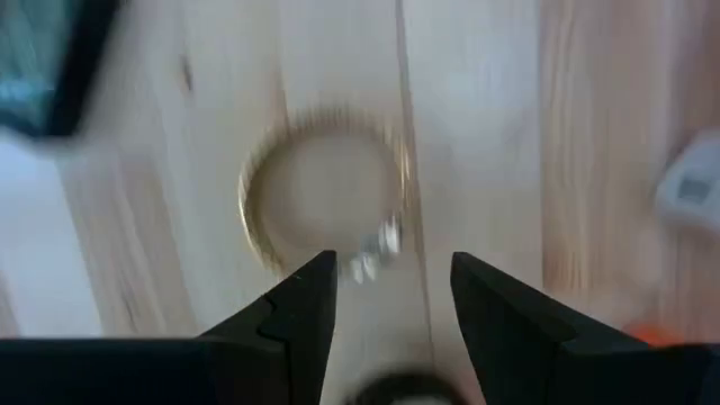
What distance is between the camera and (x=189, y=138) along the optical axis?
131mm

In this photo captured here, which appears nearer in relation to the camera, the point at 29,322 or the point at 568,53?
the point at 568,53

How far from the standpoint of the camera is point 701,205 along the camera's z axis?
4.30 inches

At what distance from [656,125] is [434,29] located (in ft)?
0.27

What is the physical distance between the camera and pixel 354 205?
0.13m

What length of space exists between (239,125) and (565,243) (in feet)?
0.41

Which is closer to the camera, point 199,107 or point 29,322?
point 199,107

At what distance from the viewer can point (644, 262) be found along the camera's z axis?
134mm

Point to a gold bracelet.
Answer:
(324, 185)

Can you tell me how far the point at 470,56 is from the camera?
122 millimetres

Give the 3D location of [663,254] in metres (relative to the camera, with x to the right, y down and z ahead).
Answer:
(0.112, 0.019, 0.133)

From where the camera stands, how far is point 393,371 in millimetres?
143

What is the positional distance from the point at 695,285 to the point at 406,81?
13.2 centimetres

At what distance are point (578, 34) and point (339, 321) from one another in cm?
13.2

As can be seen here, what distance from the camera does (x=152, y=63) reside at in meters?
0.13

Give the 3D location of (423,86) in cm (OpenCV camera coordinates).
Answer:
(2.2, -4.0, 12.4)

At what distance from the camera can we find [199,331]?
14.8 cm

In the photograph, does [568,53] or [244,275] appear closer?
[568,53]
